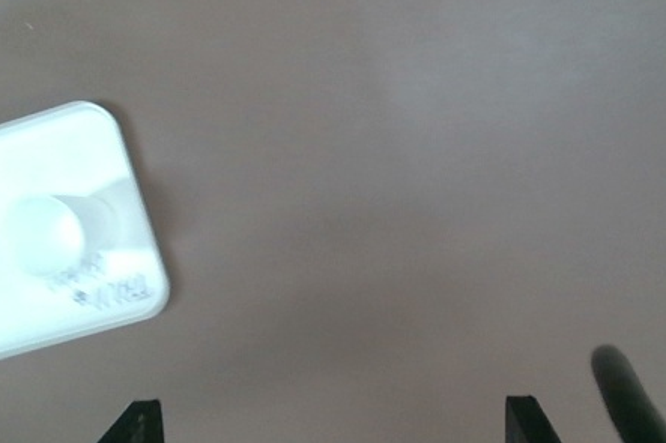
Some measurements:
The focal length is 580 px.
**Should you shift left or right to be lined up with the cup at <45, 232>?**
Easy: left.

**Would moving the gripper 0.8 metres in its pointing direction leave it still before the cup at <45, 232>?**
No.

